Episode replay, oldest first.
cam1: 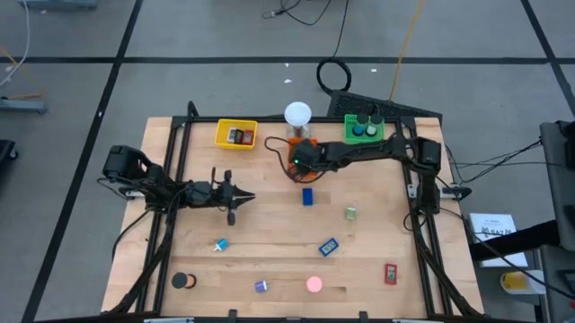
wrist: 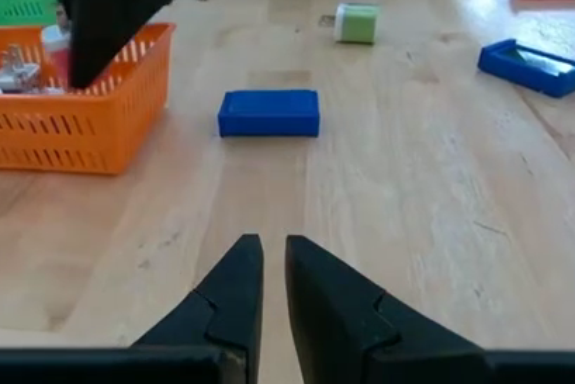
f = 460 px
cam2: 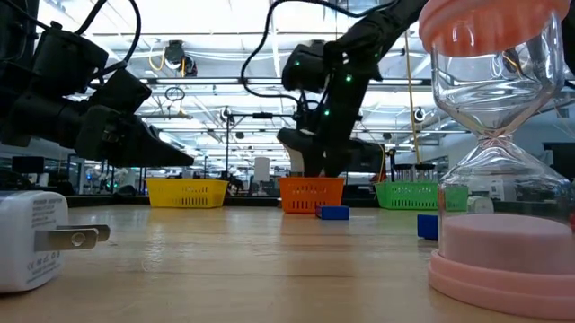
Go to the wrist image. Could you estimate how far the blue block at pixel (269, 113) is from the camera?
Around 27.7 centimetres.
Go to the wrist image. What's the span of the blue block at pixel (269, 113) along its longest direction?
Around 6.1 centimetres.
